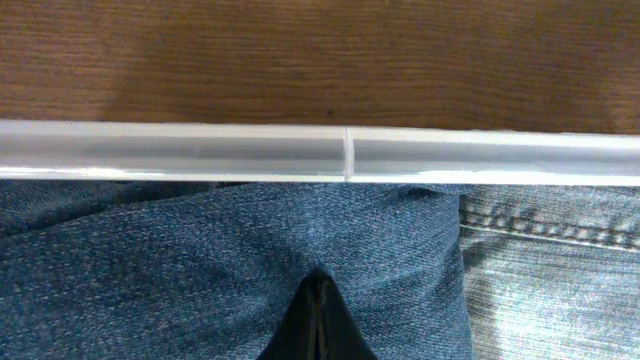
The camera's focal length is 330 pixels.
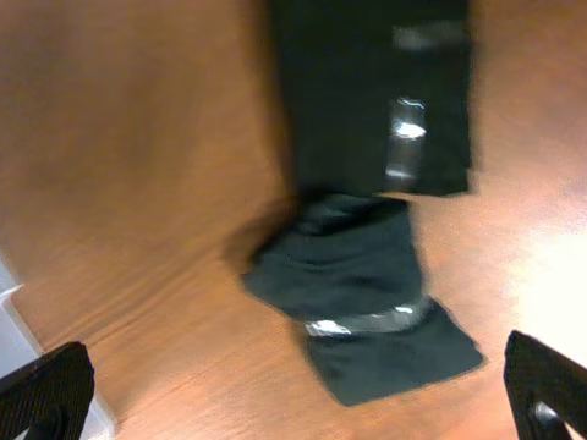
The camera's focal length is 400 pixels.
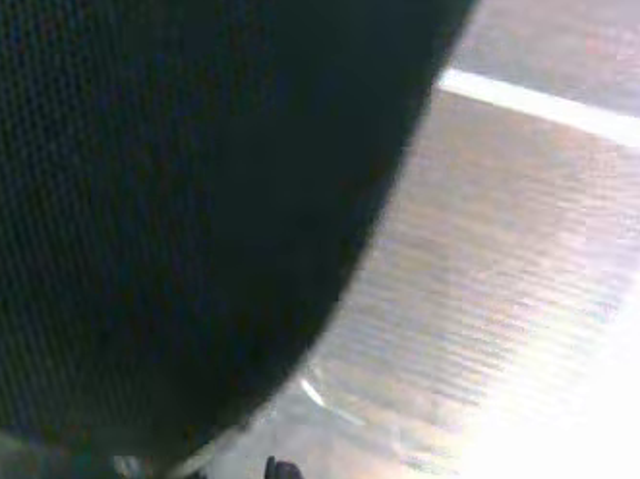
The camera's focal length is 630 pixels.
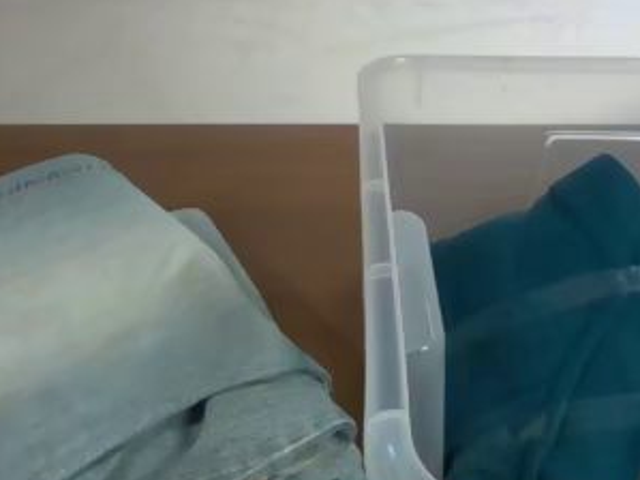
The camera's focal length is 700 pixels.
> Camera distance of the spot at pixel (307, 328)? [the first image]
About 67 millimetres
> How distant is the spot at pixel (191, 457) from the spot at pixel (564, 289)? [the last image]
About 164 millimetres
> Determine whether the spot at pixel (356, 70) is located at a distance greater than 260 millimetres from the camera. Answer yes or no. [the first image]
No
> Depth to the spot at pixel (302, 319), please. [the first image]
About 70 millimetres
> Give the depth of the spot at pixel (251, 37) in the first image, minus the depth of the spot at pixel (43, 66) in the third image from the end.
-159 millimetres
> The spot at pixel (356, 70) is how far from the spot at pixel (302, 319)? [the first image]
About 138 millimetres
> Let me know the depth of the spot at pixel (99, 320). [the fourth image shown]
About 314 millimetres
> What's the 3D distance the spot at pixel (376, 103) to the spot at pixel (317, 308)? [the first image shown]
About 125 millimetres
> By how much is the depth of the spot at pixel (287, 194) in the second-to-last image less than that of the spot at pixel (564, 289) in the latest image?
165 millimetres
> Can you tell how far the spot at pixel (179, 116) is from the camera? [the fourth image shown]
About 623 millimetres
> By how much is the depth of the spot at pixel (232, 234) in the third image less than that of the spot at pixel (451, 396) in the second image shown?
188 millimetres
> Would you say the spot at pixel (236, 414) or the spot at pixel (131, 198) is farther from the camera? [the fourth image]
The spot at pixel (131, 198)
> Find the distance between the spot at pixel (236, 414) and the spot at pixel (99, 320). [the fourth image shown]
About 90 millimetres
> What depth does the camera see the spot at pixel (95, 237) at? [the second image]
About 343 millimetres
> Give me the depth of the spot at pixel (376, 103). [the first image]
About 173 millimetres
